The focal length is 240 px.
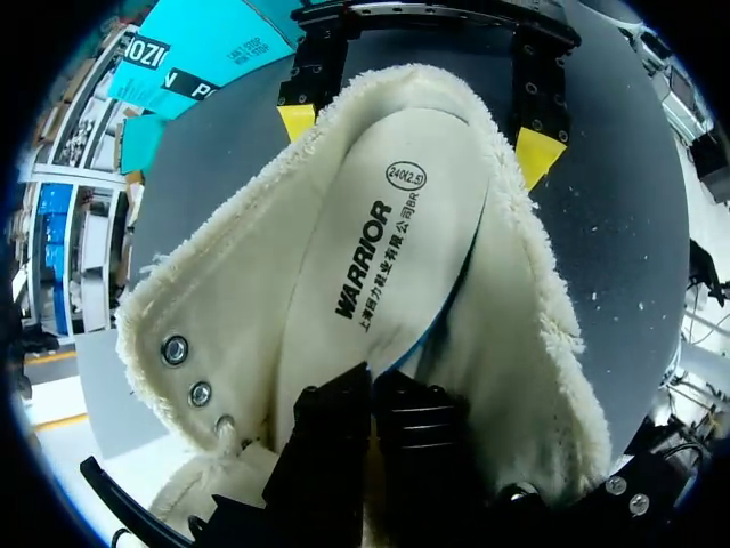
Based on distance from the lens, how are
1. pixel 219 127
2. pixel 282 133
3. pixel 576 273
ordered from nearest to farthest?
1. pixel 576 273
2. pixel 282 133
3. pixel 219 127

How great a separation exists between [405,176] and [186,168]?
0.255m

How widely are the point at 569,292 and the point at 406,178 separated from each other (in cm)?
9.4

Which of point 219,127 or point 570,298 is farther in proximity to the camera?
point 219,127

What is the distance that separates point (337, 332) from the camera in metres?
0.094

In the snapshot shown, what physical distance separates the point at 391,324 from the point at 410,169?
0.060m

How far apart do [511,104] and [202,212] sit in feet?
0.806

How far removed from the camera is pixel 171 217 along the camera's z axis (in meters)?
0.194

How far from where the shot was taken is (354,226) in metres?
0.090

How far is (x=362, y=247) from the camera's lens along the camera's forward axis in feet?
0.296

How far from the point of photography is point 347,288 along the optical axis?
0.092 meters

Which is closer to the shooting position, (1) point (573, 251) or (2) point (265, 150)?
(1) point (573, 251)

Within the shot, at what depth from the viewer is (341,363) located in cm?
9.5

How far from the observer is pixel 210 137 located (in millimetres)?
172

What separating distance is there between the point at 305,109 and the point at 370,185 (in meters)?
0.061

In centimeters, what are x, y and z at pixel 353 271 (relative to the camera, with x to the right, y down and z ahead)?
(-0.7, -0.4, 9.1)

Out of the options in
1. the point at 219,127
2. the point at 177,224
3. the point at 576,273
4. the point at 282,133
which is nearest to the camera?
the point at 576,273

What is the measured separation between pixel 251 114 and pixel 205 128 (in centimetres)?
8.6

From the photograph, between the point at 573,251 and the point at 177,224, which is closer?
the point at 573,251

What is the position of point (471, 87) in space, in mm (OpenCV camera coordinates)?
(59, -113, 98)

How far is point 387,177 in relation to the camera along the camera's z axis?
0.087m

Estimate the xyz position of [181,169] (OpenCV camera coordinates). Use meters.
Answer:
(-0.218, -0.128, 0.191)

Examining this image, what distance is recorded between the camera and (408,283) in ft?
0.290
